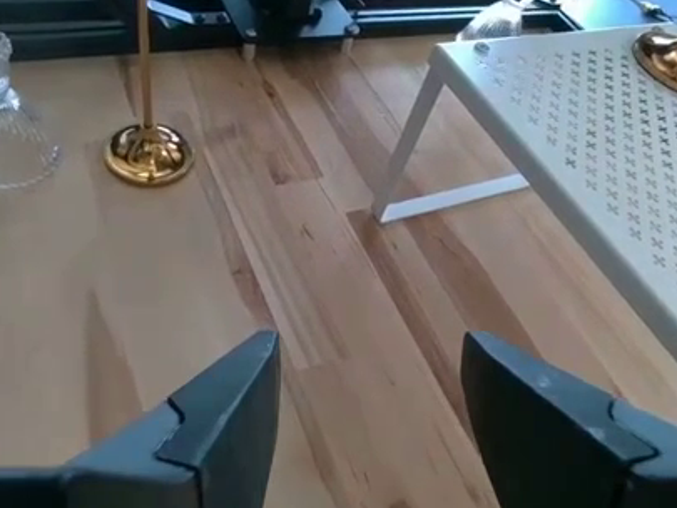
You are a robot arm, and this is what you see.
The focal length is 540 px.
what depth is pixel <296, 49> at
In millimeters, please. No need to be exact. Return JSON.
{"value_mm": 554}

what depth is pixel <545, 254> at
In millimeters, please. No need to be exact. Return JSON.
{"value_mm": 462}

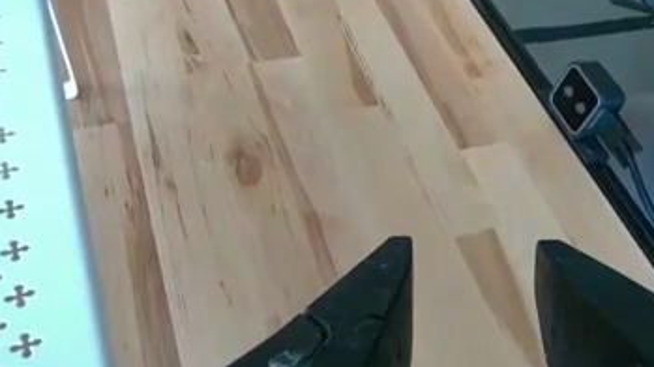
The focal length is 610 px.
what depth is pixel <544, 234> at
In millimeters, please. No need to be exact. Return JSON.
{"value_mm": 420}

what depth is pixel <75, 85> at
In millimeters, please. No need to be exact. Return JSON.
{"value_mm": 461}

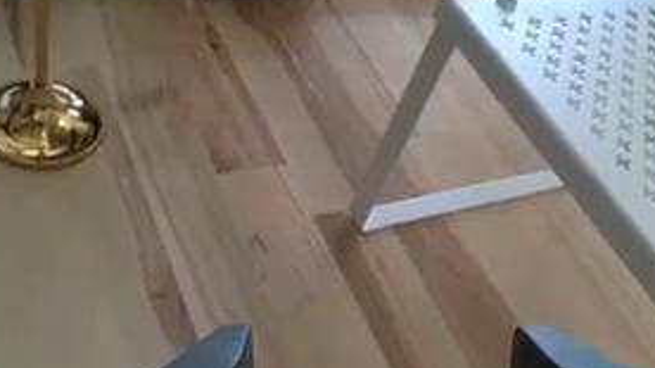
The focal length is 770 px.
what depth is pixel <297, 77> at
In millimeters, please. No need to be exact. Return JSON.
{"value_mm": 519}

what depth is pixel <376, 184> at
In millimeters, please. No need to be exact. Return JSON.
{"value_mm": 423}

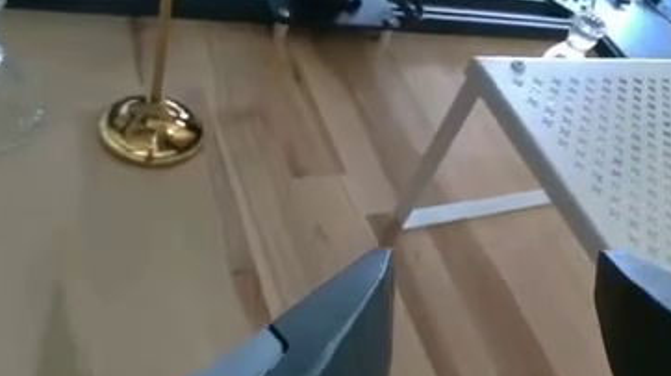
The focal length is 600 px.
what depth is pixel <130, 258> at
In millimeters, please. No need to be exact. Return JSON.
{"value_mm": 381}

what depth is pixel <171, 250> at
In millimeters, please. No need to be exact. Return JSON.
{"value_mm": 391}

